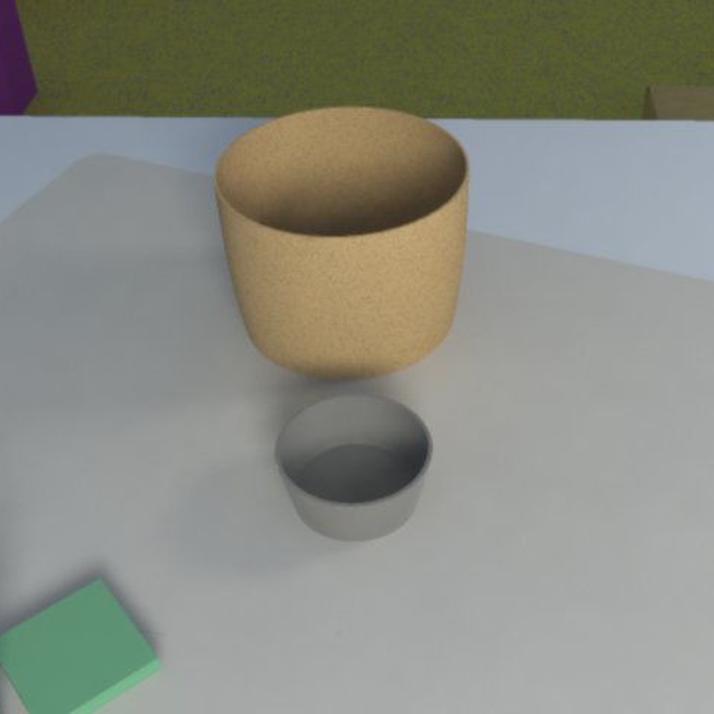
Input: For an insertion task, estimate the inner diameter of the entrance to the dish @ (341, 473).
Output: 6.6 cm
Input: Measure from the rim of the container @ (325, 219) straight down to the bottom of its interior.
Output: 8.4 cm
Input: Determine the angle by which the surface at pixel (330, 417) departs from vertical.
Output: 10°
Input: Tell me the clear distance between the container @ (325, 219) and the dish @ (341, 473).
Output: 3.9 cm
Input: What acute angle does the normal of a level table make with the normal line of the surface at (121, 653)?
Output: 0°
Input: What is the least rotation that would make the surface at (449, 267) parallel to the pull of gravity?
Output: 3°
